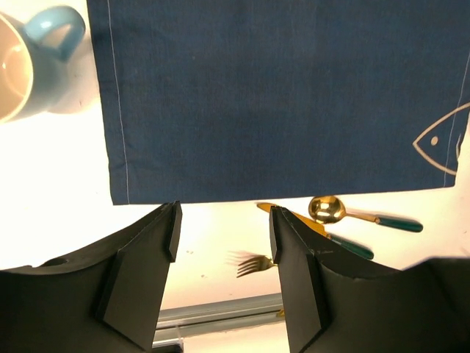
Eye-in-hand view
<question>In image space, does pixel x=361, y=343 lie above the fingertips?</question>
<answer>No.</answer>
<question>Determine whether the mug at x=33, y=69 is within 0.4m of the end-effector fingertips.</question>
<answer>yes</answer>
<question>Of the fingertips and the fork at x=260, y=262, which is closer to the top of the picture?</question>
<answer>The fingertips are closer to the top edge than the fork at x=260, y=262.</answer>
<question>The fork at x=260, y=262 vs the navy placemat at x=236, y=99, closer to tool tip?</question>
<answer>It's the navy placemat.</answer>
